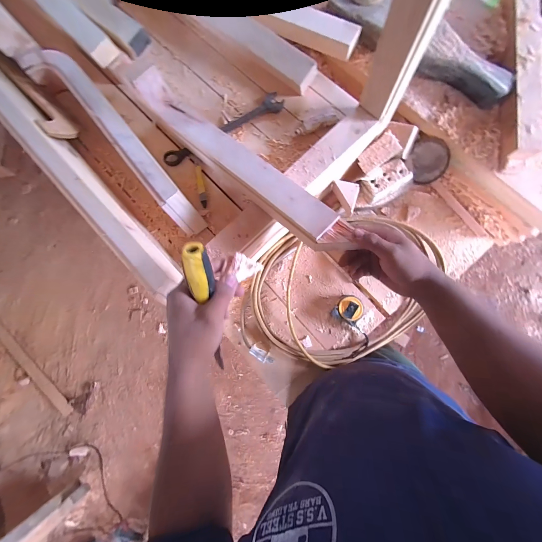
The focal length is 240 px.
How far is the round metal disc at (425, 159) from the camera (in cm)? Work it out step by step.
Edge pixels: (424, 134), (424, 185)
Real span ≈ 11.5 cm
Span in pixels = 185 − 134 = 51 px
Distance from the camera = focal length × real span ÷ span in pixels = 240 × 11.5 ÷ 51 = 54.1 cm
